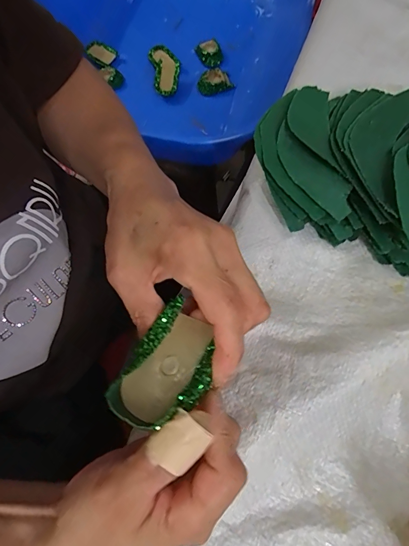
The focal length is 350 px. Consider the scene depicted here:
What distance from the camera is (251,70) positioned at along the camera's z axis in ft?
2.216

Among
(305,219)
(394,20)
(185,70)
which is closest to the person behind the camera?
(305,219)

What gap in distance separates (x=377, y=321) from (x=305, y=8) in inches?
26.87

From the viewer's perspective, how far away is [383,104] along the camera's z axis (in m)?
0.299

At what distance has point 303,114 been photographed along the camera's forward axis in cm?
30.4

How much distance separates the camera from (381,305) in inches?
10.45

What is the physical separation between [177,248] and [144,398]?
0.076 meters

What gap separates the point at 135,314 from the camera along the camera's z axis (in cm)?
20.2

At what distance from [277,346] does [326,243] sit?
0.324 feet

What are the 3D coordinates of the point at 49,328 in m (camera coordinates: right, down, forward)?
(-0.121, 0.043, 0.276)

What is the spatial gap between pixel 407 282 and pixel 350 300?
1.91 inches

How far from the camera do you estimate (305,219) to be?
11.04 inches

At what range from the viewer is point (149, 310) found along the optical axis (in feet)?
0.654

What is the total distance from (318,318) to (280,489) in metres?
0.118

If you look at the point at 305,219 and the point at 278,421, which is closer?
the point at 278,421

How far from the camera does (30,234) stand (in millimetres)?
237

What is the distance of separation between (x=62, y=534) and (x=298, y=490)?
0.146 metres

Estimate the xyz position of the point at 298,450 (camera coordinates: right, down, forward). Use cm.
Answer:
(6.2, 11.7, 23.3)

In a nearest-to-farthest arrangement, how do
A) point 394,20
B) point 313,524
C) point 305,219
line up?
point 313,524, point 305,219, point 394,20

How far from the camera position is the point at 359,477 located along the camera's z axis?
23.9 centimetres

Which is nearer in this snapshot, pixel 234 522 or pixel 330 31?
pixel 234 522

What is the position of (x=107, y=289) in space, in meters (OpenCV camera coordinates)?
(-0.102, 0.018, 0.372)

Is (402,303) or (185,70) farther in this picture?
(185,70)
